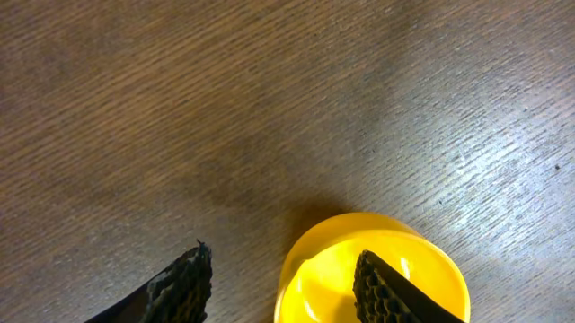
Estimate depth: the spot at (244,32).
a. 0.056 m
b. 0.115 m
-> b.
depth from camera for the spot at (169,31)
a. 0.068 m
b. 0.042 m
c. 0.111 m
-> c.
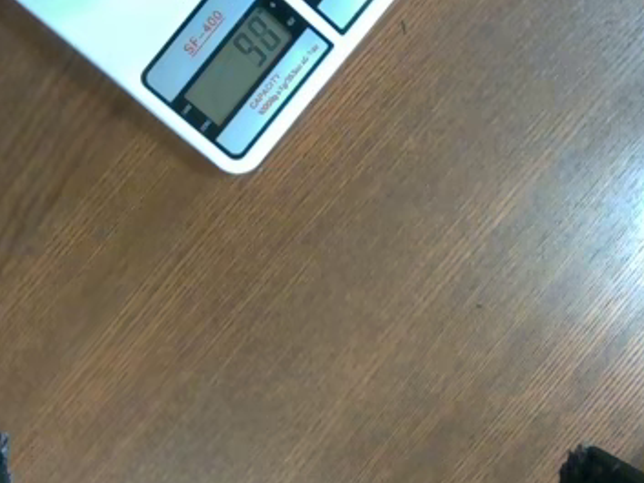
Estimate depth: the spot at (411,392).
a. 0.445 m
b. 0.285 m
-> b.
depth from camera for the spot at (506,267)
a. 0.170 m
b. 0.290 m
-> b.
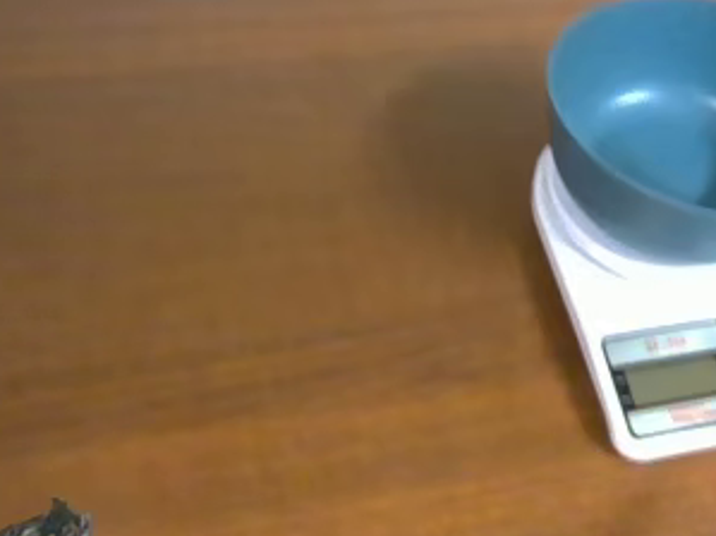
Estimate depth: the spot at (195,89).
a. 0.534 m
b. 0.973 m
-> a.
depth from camera for the spot at (645,94)
a. 0.264 m
b. 0.446 m
-> b.
